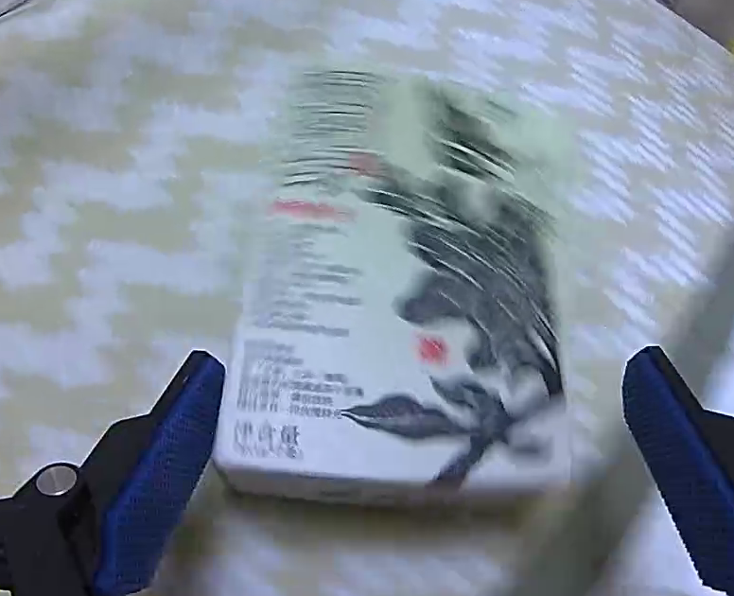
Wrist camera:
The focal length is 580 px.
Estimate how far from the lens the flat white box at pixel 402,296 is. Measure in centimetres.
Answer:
13cm from the camera.
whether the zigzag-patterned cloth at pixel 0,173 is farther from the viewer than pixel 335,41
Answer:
No
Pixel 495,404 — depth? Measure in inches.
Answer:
It's 5in away.
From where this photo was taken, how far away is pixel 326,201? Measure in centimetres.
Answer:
Roughly 14cm.
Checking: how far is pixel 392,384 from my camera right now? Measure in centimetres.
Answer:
12cm from the camera.
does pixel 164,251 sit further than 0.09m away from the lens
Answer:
Yes
